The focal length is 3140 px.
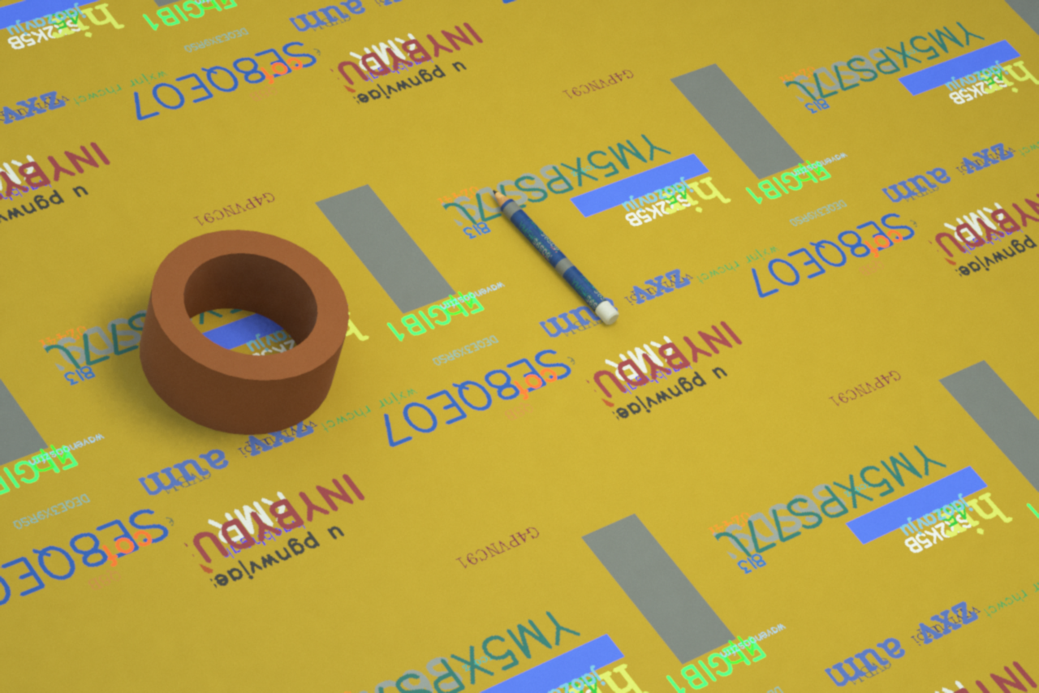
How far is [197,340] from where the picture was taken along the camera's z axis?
1731 millimetres

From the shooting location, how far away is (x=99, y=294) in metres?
1.801

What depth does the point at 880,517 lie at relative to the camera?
1.827 m

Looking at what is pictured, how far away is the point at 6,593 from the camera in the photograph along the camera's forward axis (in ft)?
5.411

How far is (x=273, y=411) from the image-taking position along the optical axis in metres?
1.748

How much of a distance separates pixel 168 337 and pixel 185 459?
0.069 m

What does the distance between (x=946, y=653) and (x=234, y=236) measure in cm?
46.8

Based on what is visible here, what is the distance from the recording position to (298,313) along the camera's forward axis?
1.797 metres

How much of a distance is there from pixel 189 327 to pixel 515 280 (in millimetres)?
235

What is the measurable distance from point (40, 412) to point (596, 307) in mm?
347

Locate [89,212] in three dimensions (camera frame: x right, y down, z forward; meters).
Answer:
(-0.252, -0.079, 1.841)

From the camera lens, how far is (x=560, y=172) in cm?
195.4

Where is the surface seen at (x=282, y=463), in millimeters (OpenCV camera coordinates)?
(-132, 65, 1750)

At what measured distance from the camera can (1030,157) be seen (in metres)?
2.066

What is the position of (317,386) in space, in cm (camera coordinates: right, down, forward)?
(-11.3, 2.3, 175.7)

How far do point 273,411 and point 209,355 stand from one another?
50 mm

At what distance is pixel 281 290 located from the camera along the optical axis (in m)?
1.798

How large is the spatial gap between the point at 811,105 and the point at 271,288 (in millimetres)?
434
